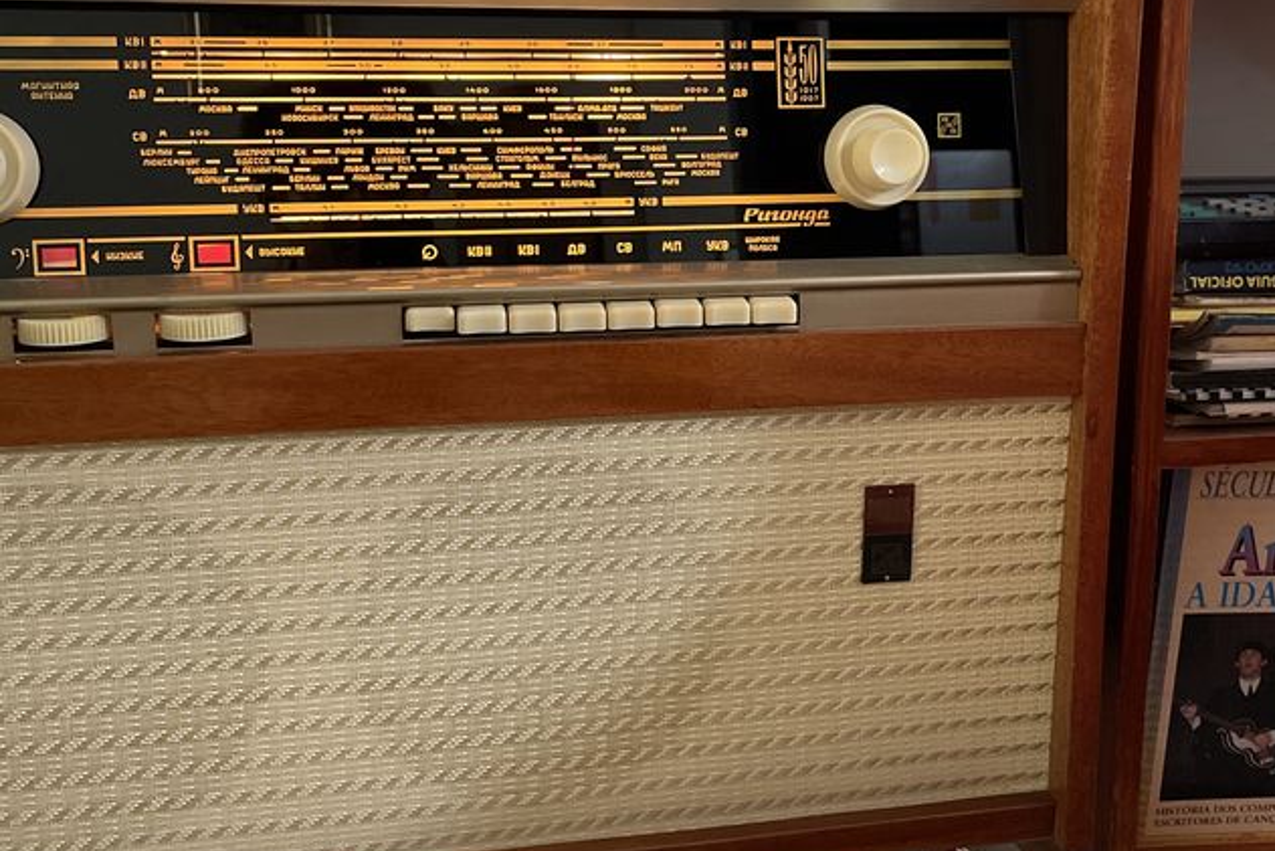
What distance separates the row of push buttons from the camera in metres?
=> 0.899
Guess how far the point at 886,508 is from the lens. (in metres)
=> 0.949
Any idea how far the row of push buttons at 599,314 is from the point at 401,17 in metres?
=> 0.157
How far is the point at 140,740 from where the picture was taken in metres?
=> 0.893
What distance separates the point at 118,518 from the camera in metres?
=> 0.875
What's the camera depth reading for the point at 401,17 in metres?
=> 0.879
